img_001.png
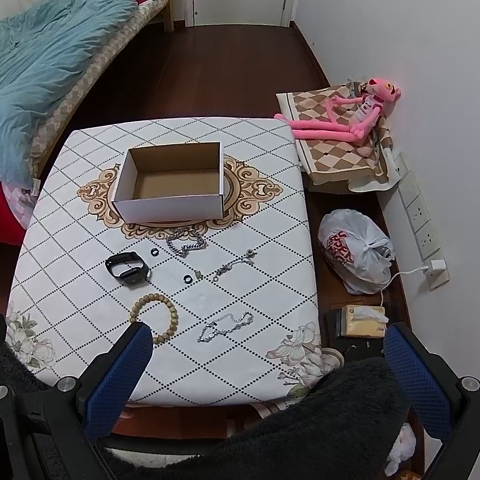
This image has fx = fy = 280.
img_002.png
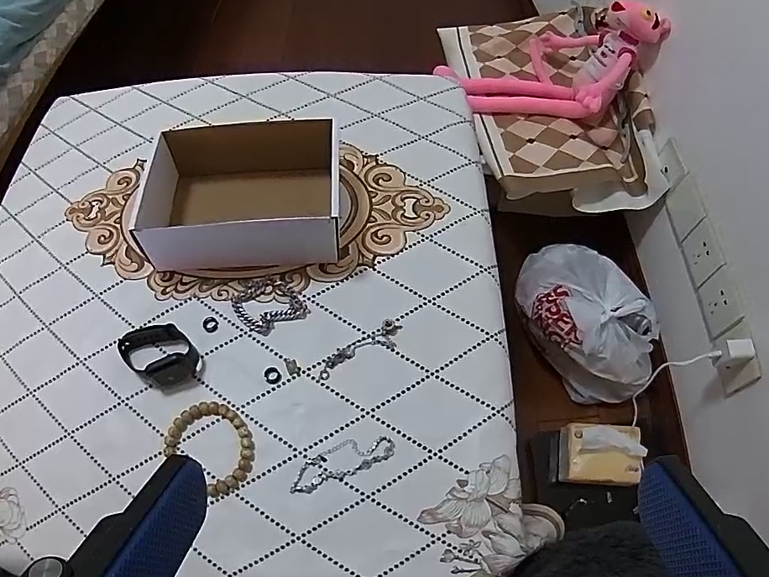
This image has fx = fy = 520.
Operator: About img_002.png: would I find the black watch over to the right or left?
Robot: left
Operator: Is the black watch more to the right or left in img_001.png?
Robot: left
